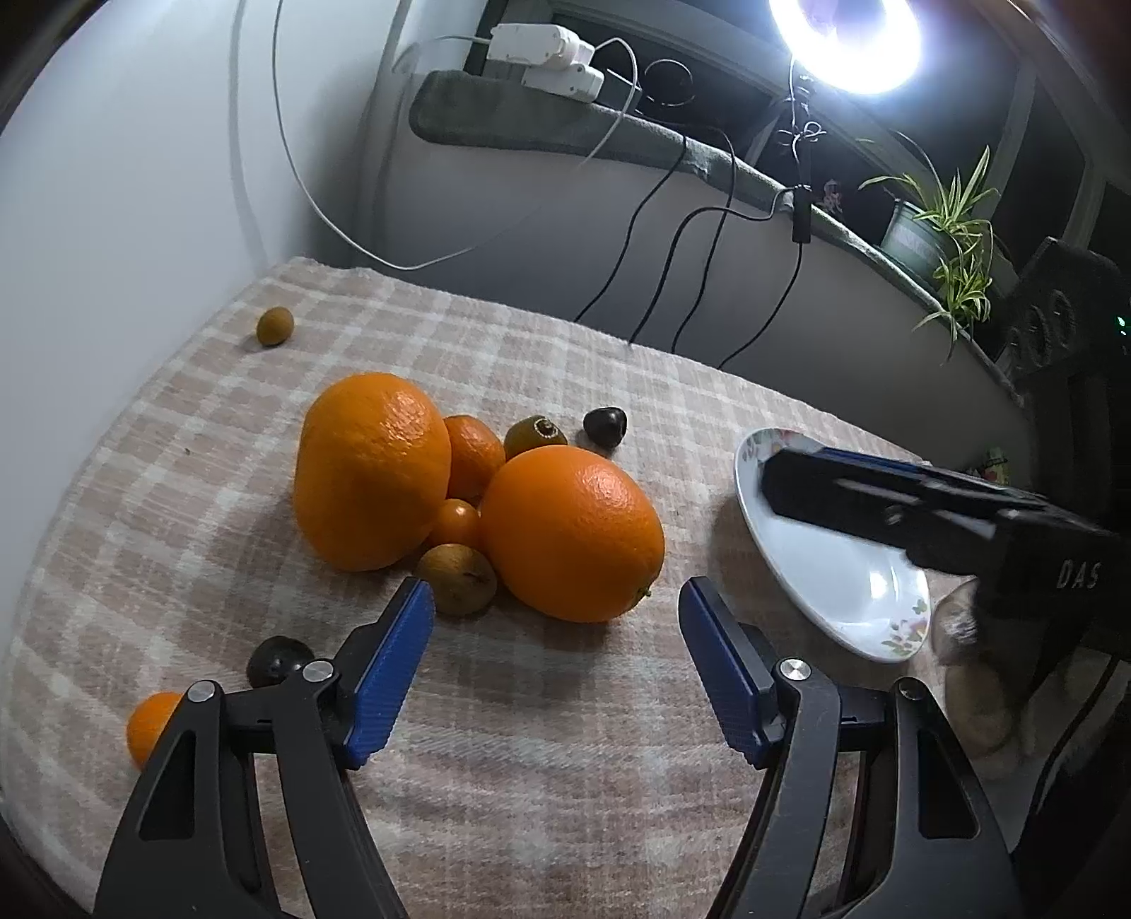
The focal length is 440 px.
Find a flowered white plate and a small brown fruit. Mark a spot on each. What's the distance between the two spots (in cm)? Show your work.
Flowered white plate: pixel (857, 588), depth ≈ 23.2 cm
Small brown fruit: pixel (457, 572), depth ≈ 14.8 cm
Difference across the image ≈ 23.9 cm
Depth difference = 23.2 - 14.8 = 8.4 cm
Distance = √(difference across the image² + depth difference²) = √(23.9² + 8.4²) = 25.3 cm
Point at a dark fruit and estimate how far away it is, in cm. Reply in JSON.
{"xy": [280, 655], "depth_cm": 11.0}
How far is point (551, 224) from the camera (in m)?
0.42
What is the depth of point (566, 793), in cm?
12.2
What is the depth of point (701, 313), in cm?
48.9
